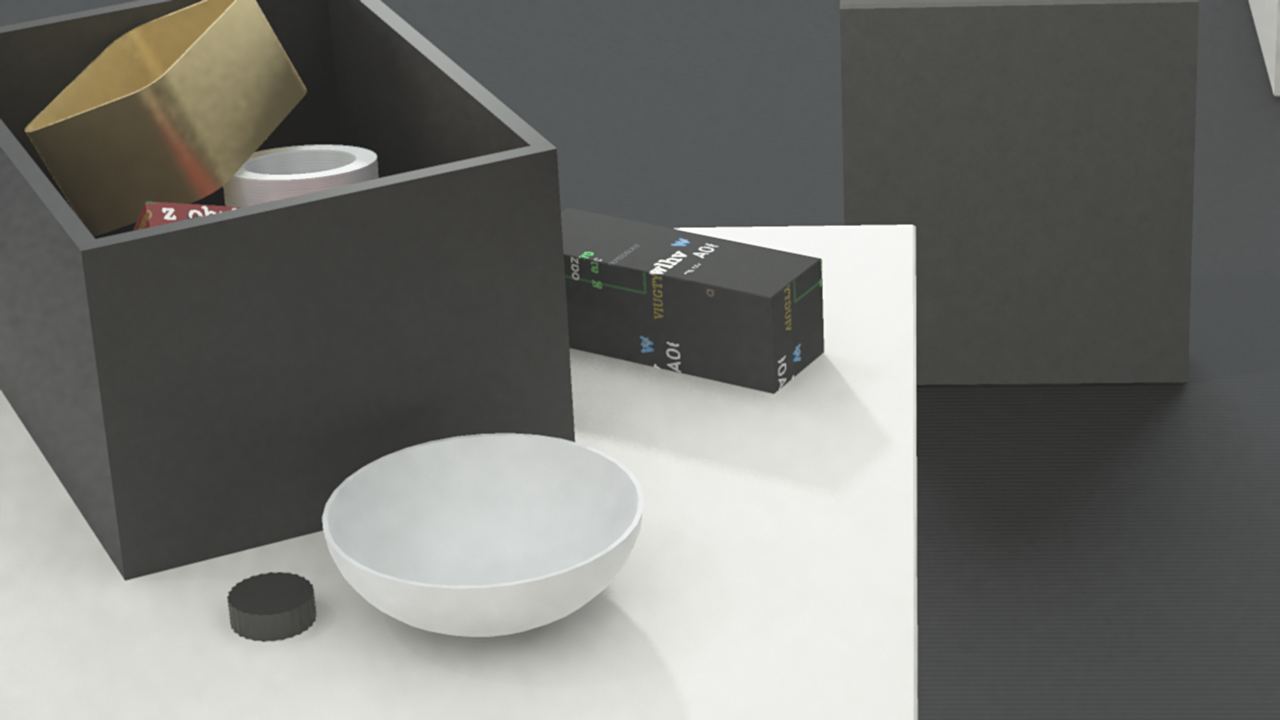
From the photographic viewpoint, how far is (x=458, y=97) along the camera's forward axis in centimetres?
212.7

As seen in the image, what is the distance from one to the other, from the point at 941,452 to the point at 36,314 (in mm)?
1915

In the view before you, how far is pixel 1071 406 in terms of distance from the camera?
12.894 ft

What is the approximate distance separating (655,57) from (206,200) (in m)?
2.724

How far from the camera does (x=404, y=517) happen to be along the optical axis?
200.7 cm

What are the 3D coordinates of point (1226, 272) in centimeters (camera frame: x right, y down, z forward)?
(75.5, -11.3, 424.8)

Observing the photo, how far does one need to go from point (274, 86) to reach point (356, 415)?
29.6 cm

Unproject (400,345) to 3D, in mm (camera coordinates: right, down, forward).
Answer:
(-147, -9, 2023)

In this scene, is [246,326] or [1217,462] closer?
[246,326]

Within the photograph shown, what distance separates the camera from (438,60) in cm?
216.1

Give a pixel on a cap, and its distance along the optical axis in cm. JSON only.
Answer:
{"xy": [271, 606], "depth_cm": 193.4}

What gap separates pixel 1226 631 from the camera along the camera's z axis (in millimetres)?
3452

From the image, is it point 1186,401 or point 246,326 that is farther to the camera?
point 1186,401

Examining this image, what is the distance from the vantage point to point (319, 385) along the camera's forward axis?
2.010 metres

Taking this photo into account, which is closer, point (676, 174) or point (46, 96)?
point (46, 96)

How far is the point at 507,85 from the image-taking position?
496.6 cm

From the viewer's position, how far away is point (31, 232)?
2.032 m

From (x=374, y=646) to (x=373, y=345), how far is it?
0.199 m
